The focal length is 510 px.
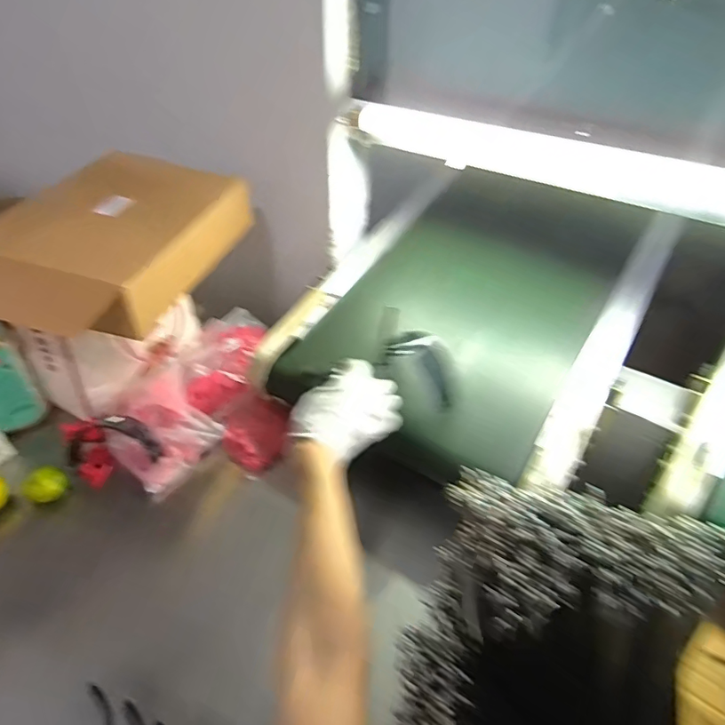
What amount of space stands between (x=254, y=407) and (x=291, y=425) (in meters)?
0.295

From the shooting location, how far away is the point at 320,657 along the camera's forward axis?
13.38 inches

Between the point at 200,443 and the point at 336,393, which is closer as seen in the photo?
the point at 336,393

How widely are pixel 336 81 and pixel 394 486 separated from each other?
662 millimetres

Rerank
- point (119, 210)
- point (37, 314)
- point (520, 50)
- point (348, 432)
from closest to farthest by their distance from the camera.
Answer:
point (348, 432), point (37, 314), point (119, 210), point (520, 50)

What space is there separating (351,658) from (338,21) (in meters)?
0.836

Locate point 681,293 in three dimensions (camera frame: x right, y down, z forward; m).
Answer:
(0.637, -0.138, 1.012)

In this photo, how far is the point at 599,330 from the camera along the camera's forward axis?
78.0 centimetres

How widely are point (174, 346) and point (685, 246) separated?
101.3 cm

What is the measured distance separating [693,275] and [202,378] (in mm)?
956

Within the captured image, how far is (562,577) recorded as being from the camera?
0.336m

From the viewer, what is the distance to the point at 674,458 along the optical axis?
0.641 m

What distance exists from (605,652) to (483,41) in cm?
220.1

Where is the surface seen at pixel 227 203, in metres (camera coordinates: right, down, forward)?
(-0.212, -0.249, 0.791)

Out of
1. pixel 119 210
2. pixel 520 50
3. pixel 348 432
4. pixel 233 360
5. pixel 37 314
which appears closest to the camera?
pixel 348 432

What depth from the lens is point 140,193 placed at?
810mm

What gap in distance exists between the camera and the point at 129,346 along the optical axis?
2.674ft

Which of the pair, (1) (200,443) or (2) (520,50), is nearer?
(1) (200,443)

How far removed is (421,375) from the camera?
69.3cm

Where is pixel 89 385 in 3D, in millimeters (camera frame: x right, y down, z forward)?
(-433, 36, 801)

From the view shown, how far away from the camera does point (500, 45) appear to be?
1.943m

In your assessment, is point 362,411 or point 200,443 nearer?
point 362,411

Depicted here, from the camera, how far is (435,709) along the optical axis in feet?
1.020
